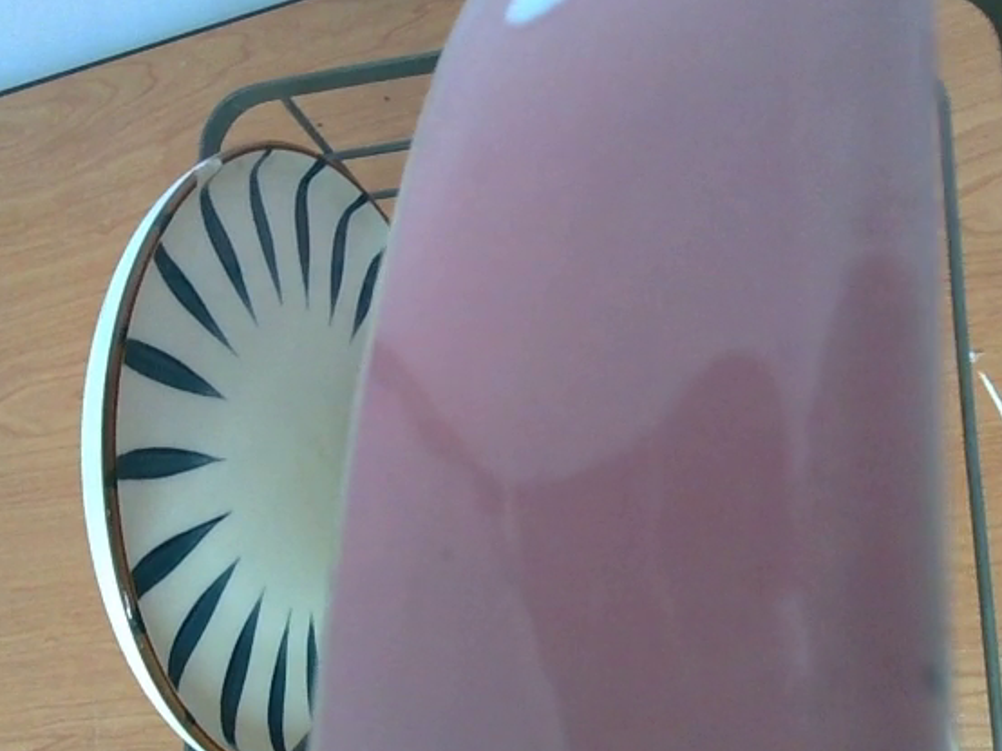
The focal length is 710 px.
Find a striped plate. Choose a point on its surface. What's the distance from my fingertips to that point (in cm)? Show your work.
Where the fingertips would meet: pixel (492, 681), depth ≈ 9.5 cm
Striped plate: pixel (232, 324), depth ≈ 19.9 cm
Ahead = object depth - fingertip depth = 19.9 - 9.5 = 10.4 cm
Right of the fingertips ≈ -7.2 cm
Down from the fingertips ≈ -6.2 cm
Straight-line distance = √(ahead² + right² + down²) = √(10.4² + (-7.2)² + (-6.2)²) = 14.1 cm
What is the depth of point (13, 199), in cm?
42.0
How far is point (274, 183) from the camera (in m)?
0.210
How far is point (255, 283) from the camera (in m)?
0.207
